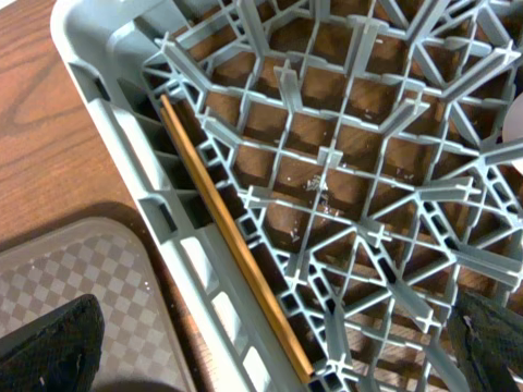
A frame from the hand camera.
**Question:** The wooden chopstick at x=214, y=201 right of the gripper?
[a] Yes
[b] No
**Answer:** b

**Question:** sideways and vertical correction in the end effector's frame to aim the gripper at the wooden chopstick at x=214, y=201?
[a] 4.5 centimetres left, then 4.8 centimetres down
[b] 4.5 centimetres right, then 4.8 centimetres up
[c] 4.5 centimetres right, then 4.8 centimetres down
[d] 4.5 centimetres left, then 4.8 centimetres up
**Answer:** a

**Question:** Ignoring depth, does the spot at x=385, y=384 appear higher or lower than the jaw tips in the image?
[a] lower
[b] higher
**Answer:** a

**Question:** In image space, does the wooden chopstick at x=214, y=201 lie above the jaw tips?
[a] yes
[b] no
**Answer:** a

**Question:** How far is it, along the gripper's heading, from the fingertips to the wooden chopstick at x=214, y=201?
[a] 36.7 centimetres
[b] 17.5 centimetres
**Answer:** b

